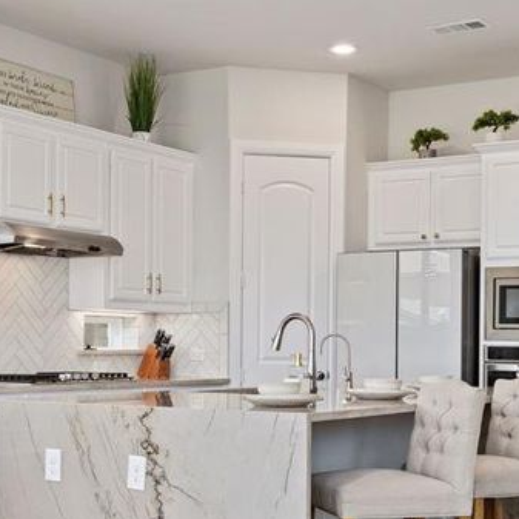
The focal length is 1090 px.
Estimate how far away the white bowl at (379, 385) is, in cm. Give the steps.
Edge pixels: (361, 384), (403, 385)
Real span: about 17.2 cm
Apparent span = sqrt((403 - 361)^2 + (385 - 384)^2) = 42 px
Distance = focal length * real span / apparent span = 1090 * 17.2 / 42 = 446.4 cm
